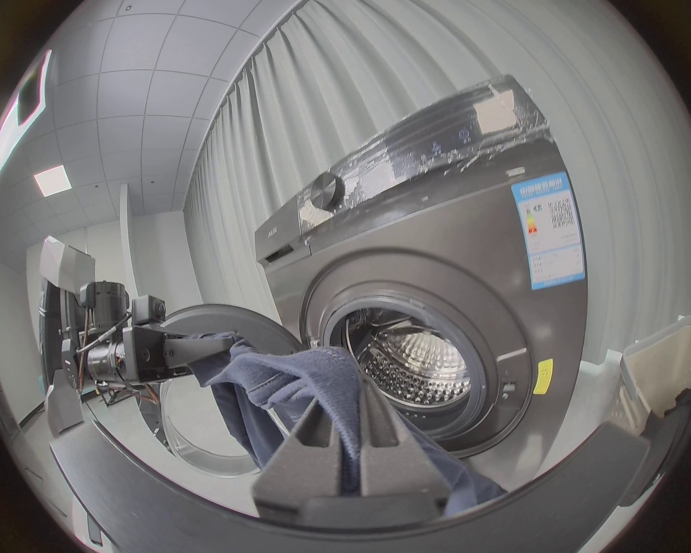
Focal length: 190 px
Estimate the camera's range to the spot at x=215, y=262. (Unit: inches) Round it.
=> The camera is 84 inches from the spot at x=215, y=262.
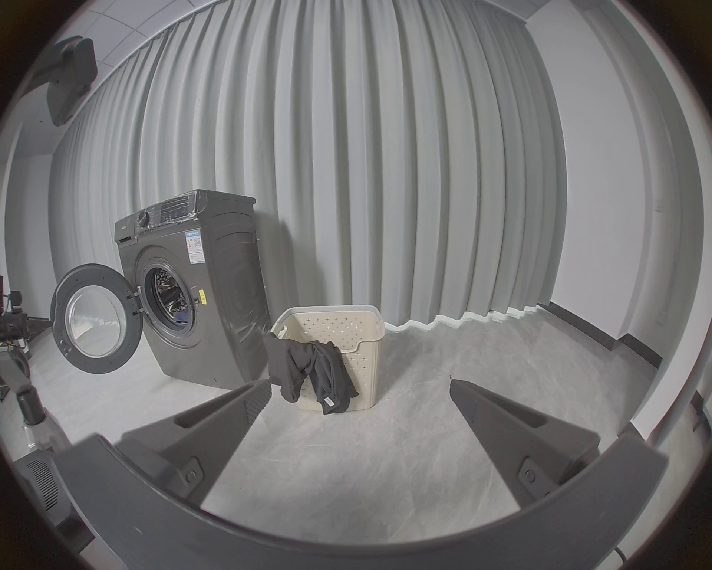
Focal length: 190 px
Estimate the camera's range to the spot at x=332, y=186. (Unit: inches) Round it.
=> The camera is 38 inches from the spot at x=332, y=186.
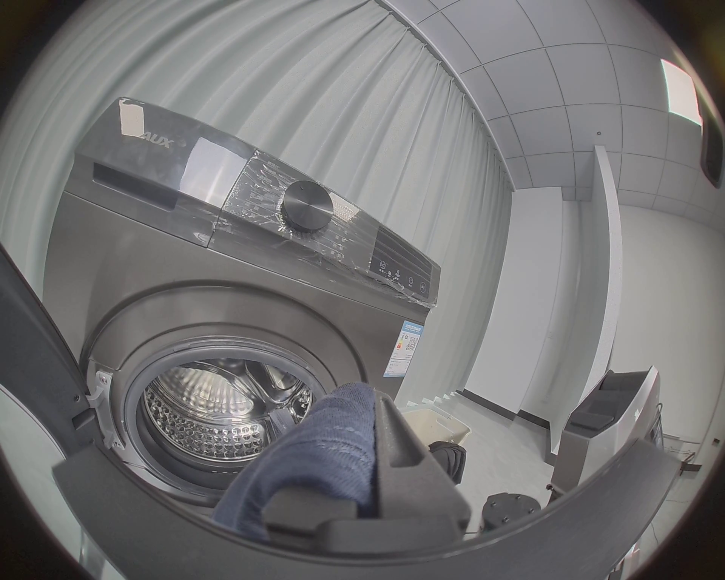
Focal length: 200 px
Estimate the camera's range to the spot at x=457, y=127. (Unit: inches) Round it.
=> The camera is 49 inches from the spot at x=457, y=127.
